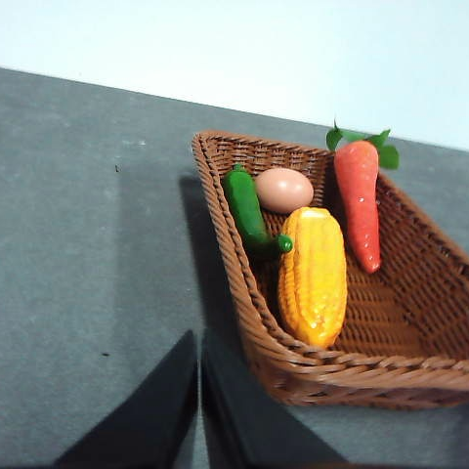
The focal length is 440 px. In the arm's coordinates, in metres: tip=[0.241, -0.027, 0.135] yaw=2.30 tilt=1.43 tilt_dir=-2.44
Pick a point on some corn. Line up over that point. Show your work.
Corn: pixel (313, 277)
Spot straight below the gripper: below the picture
Error right in the picture ≈ 0.085 m
Error up in the picture ≈ 0.142 m
Picture right, in the arm's axes = (cos(yaw), sin(yaw)) = (cos(2.30), sin(2.30)) = (-0.666, 0.746)
Picture up, in the arm's axes = (-sin(yaw), cos(yaw)) = (-0.746, -0.666)
Move = error right · picture right + error up · picture up = 0.085 · (-0.666, 0.746) + 0.142 · (-0.746, -0.666) = (-0.163, -0.031) m
Goal = tip + move = (0.241, -0.027) + (-0.163, -0.031) = (0.078, -0.058) m
Length of the move = √((-0.163)² + (-0.031)²) = 0.166 m
Lined up to begin with (within 0.02 m)? 0.166 ≥ 0.02, so no
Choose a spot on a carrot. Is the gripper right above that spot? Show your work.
Carrot: pixel (358, 199)
Spot straight below the gripper: below the picture
Error right in the picture ≈ 0.160 m
Error up in the picture ≈ 0.283 m
Picture right, in the arm's axes = (cos(yaw), sin(yaw)) = (cos(2.30), sin(2.30)) = (-0.666, 0.746)
Picture up, in the arm's axes = (-sin(yaw), cos(yaw)) = (-0.746, -0.666)
Move = error right · picture right + error up · picture up = 0.160 · (-0.666, 0.746) + 0.283 · (-0.746, -0.666) = (-0.318, -0.069) m
Goal = tip + move = (0.241, -0.027) + (-0.318, -0.069) = (-0.077, -0.096) m
Length of the move = √((-0.318)² + (-0.069)²) = 0.325 m
Lined up (within 0.02 m)? 0.325 ≥ 0.02, so no
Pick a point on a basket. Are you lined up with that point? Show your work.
Basket: pixel (427, 377)
Spot straight below the gripper: below the picture
Error right in the picture ≈ 0.126 m
Error up in the picture ≈ 0.066 m
Picture right, in the arm's axes = (cos(yaw), sin(yaw)) = (cos(2.30), sin(2.30)) = (-0.666, 0.746)
Picture up, in the arm's axes = (-sin(yaw), cos(yaw)) = (-0.746, -0.666)
Move = error right · picture right + error up · picture up = 0.126 · (-0.666, 0.746) + 0.066 · (-0.746, -0.666) = (-0.133, 0.050) m
Goal = tip + move = (0.241, -0.027) + (-0.133, 0.050) = (0.108, 0.023) m
Length of the move = √((-0.133)² + 0.050²) = 0.142 m
Lined up (within 0.02 m)? 0.142 ≥ 0.02, so no
